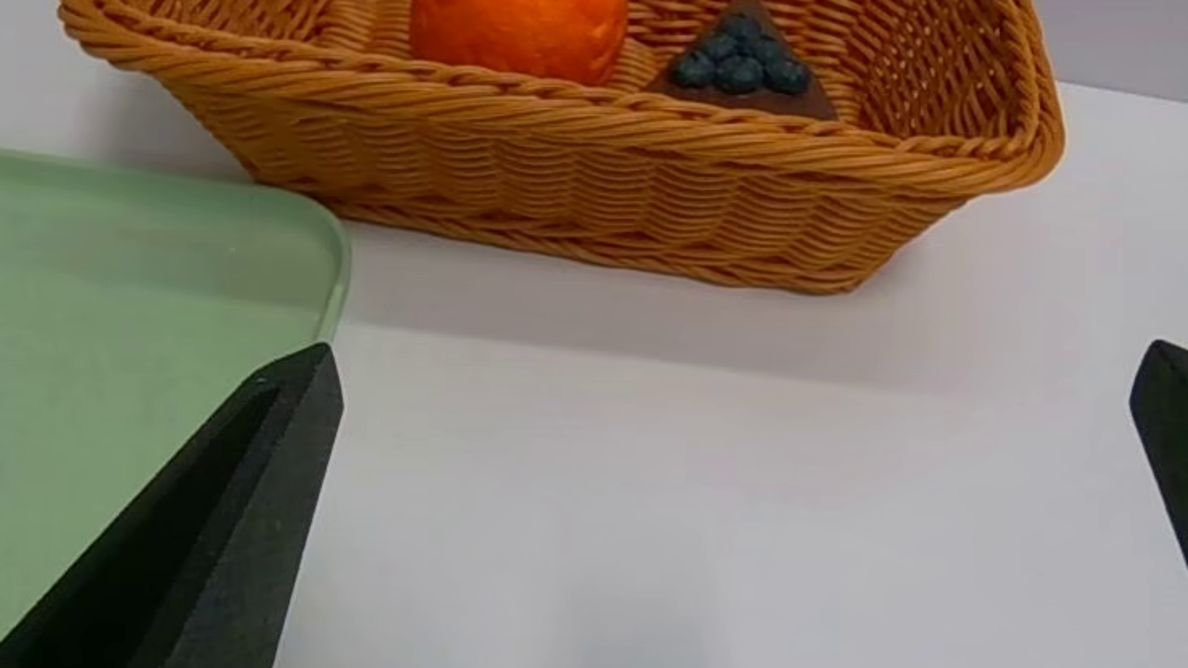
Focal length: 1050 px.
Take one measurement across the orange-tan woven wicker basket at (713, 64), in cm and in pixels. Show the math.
Actual size ≈ 27.7 cm
Opposite edges: (116, 64), (1047, 64)
Size in the image = 1047 - 116 = 931 px
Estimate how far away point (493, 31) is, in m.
0.340
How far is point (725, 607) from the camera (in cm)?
29.9
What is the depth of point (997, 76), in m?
0.345
